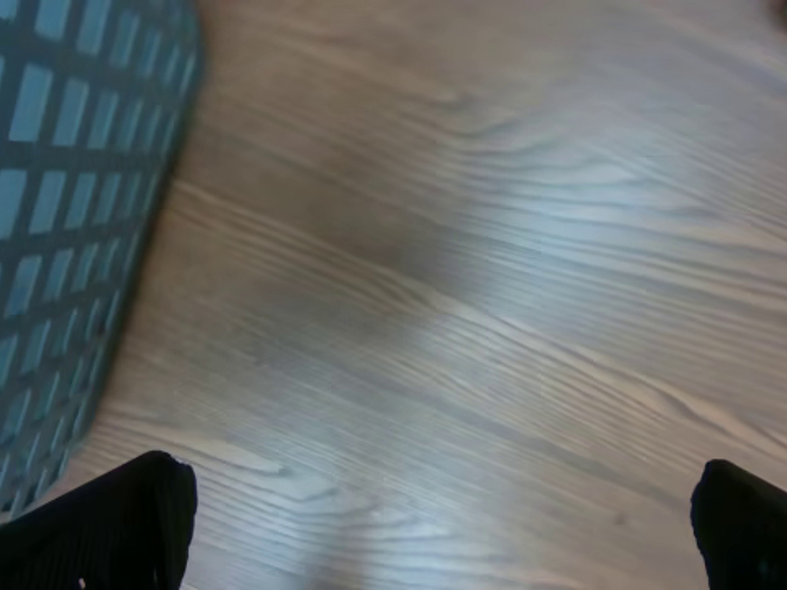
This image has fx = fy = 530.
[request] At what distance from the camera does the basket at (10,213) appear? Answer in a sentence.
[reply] The camera sees the basket at a depth of 19.0 cm.
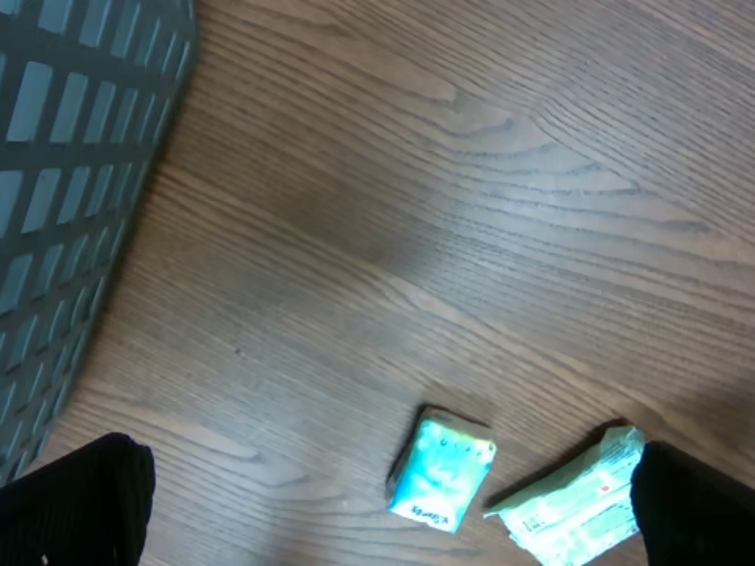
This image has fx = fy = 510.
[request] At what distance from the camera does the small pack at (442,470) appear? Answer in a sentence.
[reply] The camera sees the small pack at (442,470) at a depth of 33.9 cm.
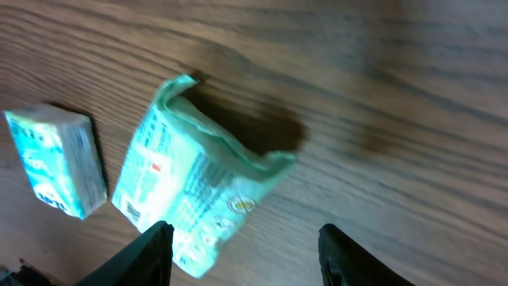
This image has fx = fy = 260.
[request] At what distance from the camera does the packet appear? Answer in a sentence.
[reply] The camera sees the packet at a depth of 11.6 cm.
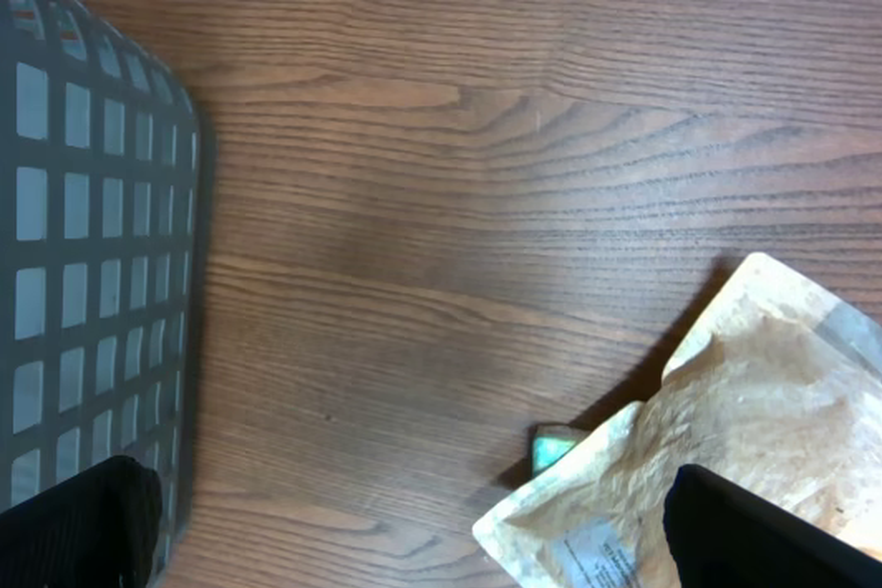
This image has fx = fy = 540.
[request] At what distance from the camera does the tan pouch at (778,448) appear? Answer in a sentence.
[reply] The camera sees the tan pouch at (778,448) at a depth of 22.6 cm.
